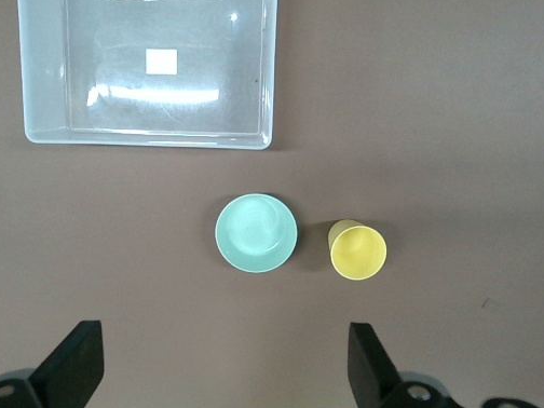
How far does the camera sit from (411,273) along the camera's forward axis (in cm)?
68.0

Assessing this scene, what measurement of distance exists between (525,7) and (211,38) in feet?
1.49

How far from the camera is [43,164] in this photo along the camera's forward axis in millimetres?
625

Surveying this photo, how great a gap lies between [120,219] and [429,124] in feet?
1.62

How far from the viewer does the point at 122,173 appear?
0.63 metres

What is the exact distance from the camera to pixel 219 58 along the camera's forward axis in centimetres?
60.4

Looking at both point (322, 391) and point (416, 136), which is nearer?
point (416, 136)

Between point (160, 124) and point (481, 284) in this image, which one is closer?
point (160, 124)

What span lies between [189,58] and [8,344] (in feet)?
1.83

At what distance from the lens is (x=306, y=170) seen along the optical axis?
64.2cm

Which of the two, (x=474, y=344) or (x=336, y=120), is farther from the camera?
(x=474, y=344)

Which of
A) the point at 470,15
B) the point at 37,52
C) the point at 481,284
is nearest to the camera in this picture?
the point at 37,52

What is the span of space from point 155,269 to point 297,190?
0.845ft

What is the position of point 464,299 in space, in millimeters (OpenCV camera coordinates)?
(309, 153, 690)

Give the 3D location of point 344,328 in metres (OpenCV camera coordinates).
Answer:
(0.118, 0.203, 0.695)

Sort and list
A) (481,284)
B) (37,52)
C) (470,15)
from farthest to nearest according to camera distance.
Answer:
1. (481,284)
2. (470,15)
3. (37,52)

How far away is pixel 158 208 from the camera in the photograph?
0.65 metres

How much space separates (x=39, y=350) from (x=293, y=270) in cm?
44.5

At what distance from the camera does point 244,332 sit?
0.69 meters

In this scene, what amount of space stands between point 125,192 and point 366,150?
14.76 inches

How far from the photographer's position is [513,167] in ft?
2.13

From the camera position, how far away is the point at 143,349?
2.265 feet

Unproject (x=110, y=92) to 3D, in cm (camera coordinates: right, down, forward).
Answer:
(-24.2, -16.7, 60.7)
